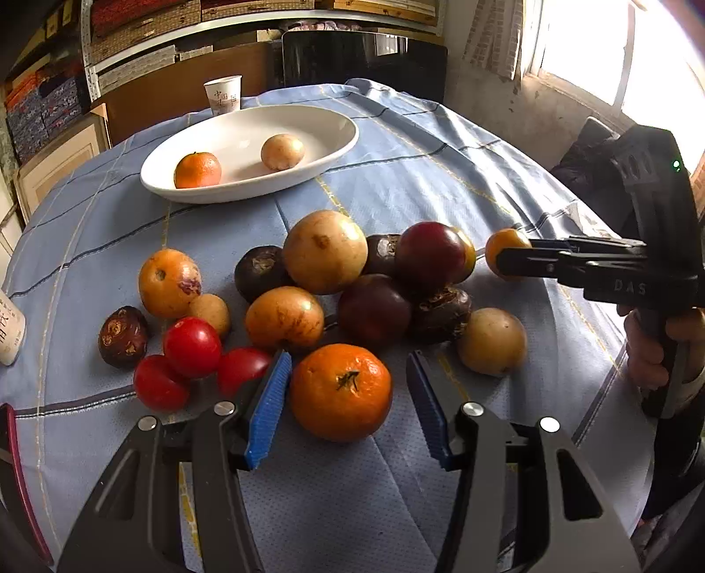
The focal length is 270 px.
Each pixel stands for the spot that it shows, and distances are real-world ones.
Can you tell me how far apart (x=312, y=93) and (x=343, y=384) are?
24.97 inches

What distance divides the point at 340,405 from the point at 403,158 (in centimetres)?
29.9

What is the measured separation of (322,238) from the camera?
0.426ft

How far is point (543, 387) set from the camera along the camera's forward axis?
0.412 ft

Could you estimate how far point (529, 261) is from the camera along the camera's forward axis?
0.142 m

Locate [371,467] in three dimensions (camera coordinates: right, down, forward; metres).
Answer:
(0.011, 0.082, 0.107)

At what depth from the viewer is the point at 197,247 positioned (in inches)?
7.53

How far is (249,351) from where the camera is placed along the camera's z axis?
122 millimetres

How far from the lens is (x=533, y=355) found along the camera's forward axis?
0.450 feet

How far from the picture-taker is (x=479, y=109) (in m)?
1.201

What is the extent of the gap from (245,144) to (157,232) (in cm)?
17.4

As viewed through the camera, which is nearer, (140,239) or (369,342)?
(369,342)

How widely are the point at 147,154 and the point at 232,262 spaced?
1.180 feet

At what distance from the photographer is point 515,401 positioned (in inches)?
4.86

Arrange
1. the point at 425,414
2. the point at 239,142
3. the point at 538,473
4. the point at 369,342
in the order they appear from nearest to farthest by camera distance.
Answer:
the point at 538,473
the point at 425,414
the point at 369,342
the point at 239,142

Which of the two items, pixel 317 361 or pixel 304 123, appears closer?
pixel 317 361

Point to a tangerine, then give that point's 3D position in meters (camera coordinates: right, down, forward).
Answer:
(340,391), at (-0.003, 0.037, 0.095)

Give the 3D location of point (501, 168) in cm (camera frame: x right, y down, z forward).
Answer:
(21.7, -17.3, 31.2)
